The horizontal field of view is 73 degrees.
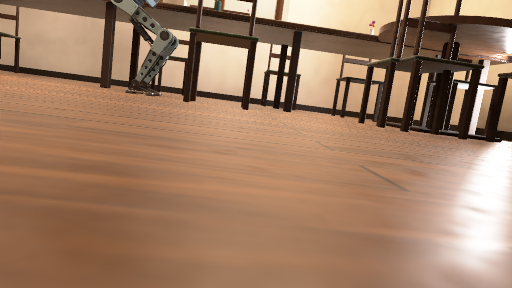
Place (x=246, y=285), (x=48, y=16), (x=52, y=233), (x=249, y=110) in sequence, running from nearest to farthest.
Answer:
1. (x=246, y=285)
2. (x=52, y=233)
3. (x=249, y=110)
4. (x=48, y=16)

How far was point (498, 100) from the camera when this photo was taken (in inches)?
89.65

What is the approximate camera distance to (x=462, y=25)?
7.168 ft

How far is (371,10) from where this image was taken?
527.1cm

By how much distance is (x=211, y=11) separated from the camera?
2850 millimetres

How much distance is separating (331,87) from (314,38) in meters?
2.255

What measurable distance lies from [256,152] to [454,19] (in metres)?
2.226

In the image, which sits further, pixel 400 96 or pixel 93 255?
pixel 400 96

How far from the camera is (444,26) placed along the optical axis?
7.261 feet

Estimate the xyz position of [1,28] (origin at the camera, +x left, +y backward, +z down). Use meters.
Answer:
(3.669, -4.957, -1.665)

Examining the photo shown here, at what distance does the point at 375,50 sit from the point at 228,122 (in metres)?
2.875

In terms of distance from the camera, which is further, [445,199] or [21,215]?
[445,199]

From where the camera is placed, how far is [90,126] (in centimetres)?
54.0

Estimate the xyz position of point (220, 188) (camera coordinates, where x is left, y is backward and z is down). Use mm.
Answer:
(29, -284, 37)

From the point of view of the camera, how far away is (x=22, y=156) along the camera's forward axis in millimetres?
301

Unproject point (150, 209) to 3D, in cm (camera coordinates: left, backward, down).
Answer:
(6.6, -21.5, 4.1)

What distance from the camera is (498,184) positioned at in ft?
1.662

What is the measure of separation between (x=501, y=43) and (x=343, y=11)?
10.061 ft

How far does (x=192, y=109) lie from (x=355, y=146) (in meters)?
0.817

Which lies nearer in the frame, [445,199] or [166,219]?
[166,219]

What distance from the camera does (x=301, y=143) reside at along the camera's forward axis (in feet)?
2.297

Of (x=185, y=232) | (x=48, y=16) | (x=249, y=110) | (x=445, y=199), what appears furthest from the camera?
(x=48, y=16)
